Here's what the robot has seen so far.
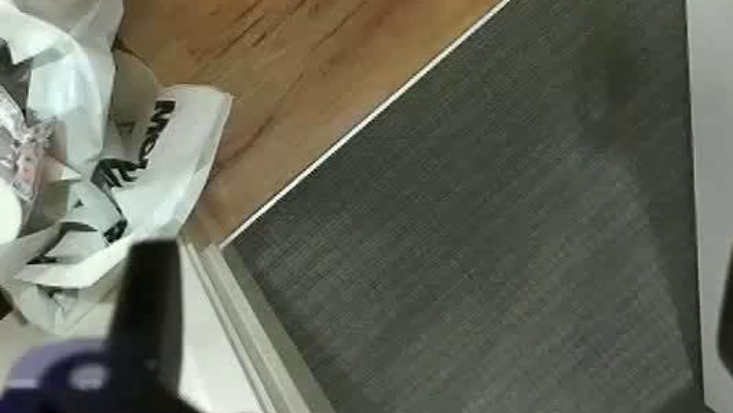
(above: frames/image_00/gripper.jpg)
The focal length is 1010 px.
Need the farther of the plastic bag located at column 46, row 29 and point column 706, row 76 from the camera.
point column 706, row 76
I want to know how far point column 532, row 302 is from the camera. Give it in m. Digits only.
1.62
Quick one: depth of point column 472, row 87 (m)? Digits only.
1.48
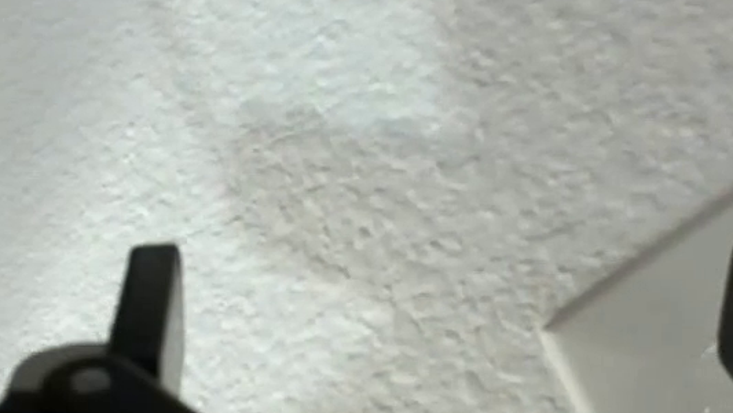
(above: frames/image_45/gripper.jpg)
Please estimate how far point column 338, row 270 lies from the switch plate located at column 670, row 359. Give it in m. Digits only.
0.09
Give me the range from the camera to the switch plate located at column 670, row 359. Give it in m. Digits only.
0.18
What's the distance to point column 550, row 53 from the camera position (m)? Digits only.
0.22
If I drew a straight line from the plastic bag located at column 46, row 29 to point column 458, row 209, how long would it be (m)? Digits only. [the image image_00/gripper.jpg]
0.77
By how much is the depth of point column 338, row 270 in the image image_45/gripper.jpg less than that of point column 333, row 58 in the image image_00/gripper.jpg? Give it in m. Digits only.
1.13
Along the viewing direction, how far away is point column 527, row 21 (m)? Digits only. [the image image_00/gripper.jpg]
1.47
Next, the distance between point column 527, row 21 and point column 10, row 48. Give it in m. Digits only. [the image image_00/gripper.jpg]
0.79
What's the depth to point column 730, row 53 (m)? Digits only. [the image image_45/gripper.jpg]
0.20
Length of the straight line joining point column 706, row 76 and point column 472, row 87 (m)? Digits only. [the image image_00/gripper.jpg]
0.35
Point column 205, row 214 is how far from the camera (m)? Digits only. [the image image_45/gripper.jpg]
0.28
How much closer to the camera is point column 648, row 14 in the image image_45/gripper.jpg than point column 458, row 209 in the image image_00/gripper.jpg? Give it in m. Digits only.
1.32
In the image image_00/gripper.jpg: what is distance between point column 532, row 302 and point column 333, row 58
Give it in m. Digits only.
0.52
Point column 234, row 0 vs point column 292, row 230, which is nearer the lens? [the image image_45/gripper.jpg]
point column 292, row 230
